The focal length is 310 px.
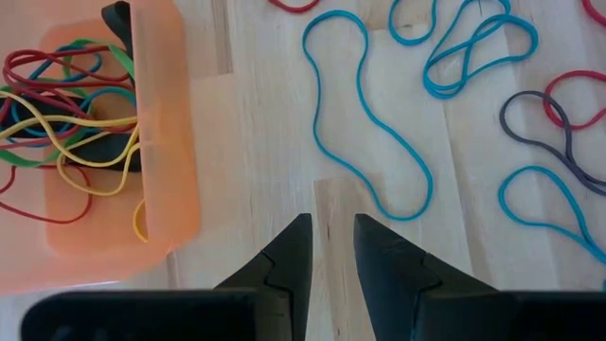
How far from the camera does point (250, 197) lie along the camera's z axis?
0.197 meters

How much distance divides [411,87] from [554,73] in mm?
87

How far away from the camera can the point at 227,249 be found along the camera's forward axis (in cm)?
19.5

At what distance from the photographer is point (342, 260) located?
0.188 m

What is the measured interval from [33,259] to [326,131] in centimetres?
21.4

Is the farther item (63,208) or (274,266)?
(63,208)

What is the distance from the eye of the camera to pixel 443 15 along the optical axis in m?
0.197

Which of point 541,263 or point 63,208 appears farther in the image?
point 63,208

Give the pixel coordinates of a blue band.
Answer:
[365,123]

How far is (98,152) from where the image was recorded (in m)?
0.187

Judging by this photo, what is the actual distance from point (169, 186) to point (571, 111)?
0.781 feet

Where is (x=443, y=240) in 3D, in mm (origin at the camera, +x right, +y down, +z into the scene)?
(83, 40, 184)

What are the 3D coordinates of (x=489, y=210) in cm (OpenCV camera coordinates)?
(11.0, 2.3, 18.3)

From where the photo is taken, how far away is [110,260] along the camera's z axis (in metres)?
0.200

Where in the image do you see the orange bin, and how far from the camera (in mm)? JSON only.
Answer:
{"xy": [167, 142], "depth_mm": 163}

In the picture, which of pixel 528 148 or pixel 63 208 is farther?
pixel 63 208

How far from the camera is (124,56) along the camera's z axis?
19.9cm

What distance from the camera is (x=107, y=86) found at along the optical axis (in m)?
0.199

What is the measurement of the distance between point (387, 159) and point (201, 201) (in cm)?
12.2
